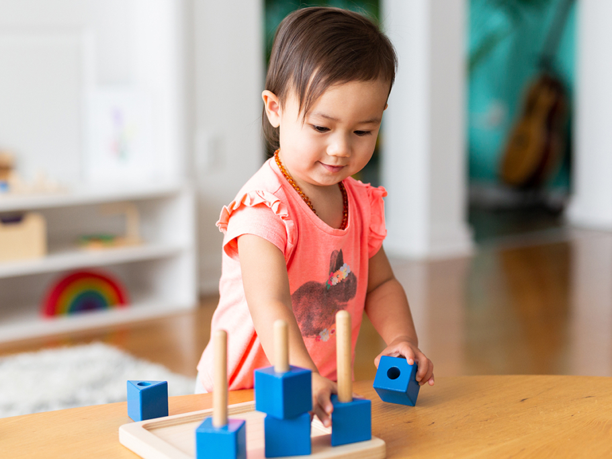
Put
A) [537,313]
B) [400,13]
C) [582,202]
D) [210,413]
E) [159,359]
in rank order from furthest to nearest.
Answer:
[582,202] > [400,13] > [537,313] > [159,359] > [210,413]

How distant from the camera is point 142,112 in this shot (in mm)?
2828

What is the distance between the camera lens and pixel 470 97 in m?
5.49

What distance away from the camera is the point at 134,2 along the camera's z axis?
9.44 feet

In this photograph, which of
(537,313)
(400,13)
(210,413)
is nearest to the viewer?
(210,413)

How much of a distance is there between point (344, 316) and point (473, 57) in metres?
5.11

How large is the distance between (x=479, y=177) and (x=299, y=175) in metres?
4.94

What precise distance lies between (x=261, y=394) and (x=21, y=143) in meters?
2.40

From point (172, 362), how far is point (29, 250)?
0.68m

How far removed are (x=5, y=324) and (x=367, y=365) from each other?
1206mm

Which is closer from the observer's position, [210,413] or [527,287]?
[210,413]

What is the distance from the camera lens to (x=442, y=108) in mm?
3621

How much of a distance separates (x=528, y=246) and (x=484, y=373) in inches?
75.3

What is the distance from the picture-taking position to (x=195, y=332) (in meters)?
2.46

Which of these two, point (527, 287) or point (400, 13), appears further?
point (400, 13)

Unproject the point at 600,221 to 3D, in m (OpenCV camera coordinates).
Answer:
(1.71, -0.05, 4.37)

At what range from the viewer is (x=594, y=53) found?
4410mm

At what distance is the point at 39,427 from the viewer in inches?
27.2

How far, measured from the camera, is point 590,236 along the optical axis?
3.99 m

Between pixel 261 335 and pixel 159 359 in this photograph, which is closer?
pixel 261 335

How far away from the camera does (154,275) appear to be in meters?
2.88

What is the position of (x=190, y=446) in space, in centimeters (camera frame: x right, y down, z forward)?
(-10, 18, 63)

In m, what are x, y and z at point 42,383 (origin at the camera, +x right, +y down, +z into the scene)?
(-0.68, 0.40, 1.95)
